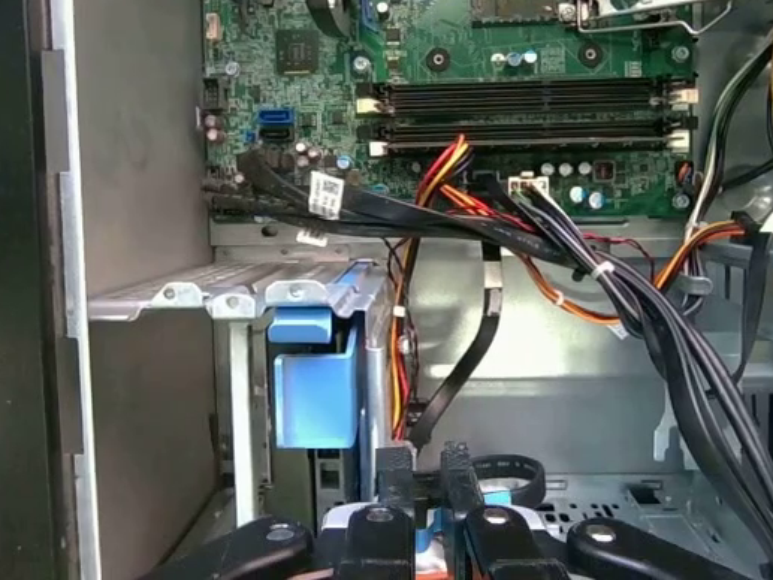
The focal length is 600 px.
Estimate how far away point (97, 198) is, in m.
0.201
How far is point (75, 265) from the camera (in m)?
0.157
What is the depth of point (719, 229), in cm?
26.4
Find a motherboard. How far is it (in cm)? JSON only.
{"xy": [390, 12], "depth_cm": 29.5}
